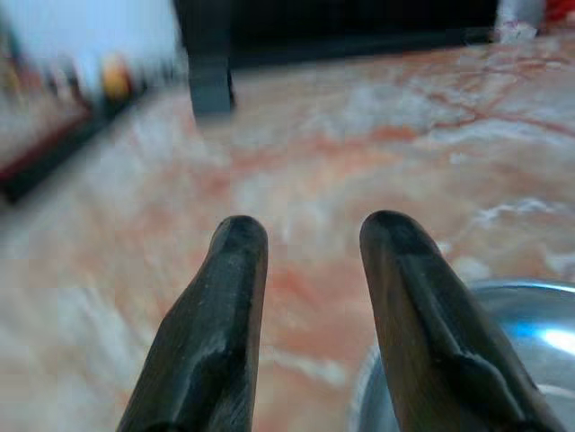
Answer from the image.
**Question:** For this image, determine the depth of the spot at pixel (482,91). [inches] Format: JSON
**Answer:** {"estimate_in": 20.1}

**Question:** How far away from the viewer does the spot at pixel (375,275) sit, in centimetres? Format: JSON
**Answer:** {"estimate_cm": 9.1}

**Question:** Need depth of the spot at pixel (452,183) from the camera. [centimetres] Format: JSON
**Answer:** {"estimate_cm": 34.8}

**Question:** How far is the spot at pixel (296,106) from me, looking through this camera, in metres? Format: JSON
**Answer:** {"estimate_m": 0.583}

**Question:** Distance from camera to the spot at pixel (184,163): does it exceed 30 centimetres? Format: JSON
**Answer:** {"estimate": true}

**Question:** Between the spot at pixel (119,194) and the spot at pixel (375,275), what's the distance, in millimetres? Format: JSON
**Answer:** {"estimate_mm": 424}

